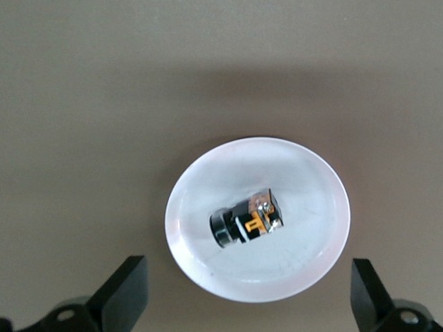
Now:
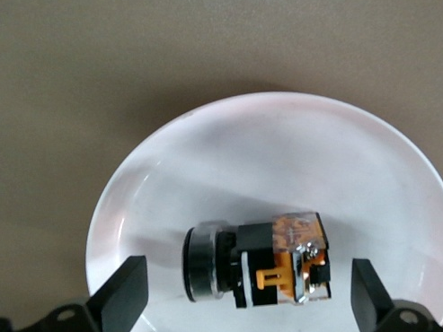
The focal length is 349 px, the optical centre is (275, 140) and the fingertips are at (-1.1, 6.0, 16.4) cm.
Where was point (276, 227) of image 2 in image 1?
[250, 201]
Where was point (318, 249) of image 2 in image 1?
[269, 205]
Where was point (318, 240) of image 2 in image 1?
[269, 202]
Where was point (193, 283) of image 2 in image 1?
[221, 240]
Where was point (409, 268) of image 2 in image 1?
[326, 200]
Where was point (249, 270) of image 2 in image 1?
[241, 224]
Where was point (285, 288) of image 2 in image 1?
[261, 227]
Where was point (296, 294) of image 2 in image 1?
[267, 228]
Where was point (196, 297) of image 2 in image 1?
[224, 245]
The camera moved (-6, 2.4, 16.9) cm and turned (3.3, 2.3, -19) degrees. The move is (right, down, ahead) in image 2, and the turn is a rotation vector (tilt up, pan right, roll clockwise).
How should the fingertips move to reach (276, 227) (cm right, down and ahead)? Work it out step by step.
Same point in image 1: (250, 201)
Lens distortion: small
Corrected for the turn = (250, 201) rotated by (-3.3, -2.3, 19) degrees = (214, 208)
Disparity in x = 214 - 276 = -62 px
Pixels from centre = 214 - 275 = -61 px
Depth = (focal length * move right - pixels from centre * move ahead) / disparity = (349 * (-6) - (-61) * 16.9) / (-62) = (-2094 - (-1030.9)) / (-62) = -1063.1 / (-62) = 17.1 cm
Right of the camera = (x - centre x) * depth / focal length = (276 - 275) * 17.1 / 349 = 0.0 cm
Down from the camera = (y - centre y) * depth / focal length = (227 - 140) * 17.1 / 349 = 4.3 cm
Offset = (right, down, depth) - fingertips = (0.0, 4.3, 17.1) - (-1.1, 6.0, 16.4) = (1.1, -1.7, 0.7) cm
Would closing now pinch that exact spot? maybe
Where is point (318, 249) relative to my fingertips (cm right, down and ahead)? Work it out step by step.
Same point in image 1: (269, 205)
Lens distortion: small
Corrected for the turn = (269, 205) rotated by (-3.3, -2.3, 19) degrees = (231, 218)
Disparity in x = 231 - 318 = -87 px
Pixels from centre = 231 - 275 = -44 px
Depth = (focal length * move right - pixels from centre * move ahead) / disparity = (349 * (-6) - (-44) * 16.9) / (-87) = (-2094 - (-743.6)) / (-87) = -1350.4 / (-87) = 15.5 cm
Right of the camera = (x - centre x) * depth / focal length = (318 - 275) * 15.5 / 349 = 1.9 cm
Down from the camera = (y - centre y) * depth / focal length = (249 - 140) * 15.5 / 349 = 4.8 cm
Offset = (right, down, depth) - fingertips = (1.9, 4.8, 15.5) - (-1.1, 6.0, 16.4) = (3.0, -1.2, -0.9) cm
Would closing now pinch that exact spot? maybe
